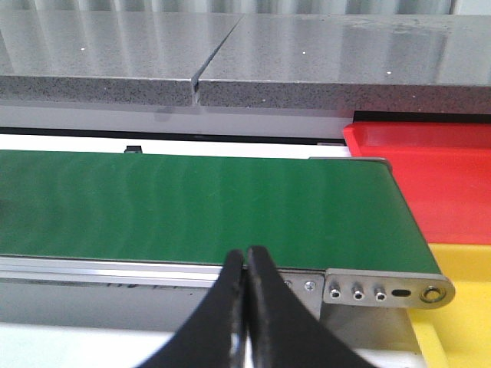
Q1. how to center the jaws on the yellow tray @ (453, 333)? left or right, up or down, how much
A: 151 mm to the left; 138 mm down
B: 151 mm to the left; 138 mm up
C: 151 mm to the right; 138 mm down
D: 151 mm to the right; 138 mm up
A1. C: 151 mm to the right; 138 mm down

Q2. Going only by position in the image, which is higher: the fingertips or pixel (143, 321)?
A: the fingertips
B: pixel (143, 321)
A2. A: the fingertips

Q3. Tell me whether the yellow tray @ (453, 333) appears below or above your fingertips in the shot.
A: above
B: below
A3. B: below

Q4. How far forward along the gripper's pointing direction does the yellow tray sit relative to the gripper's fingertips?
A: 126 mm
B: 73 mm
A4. A: 126 mm

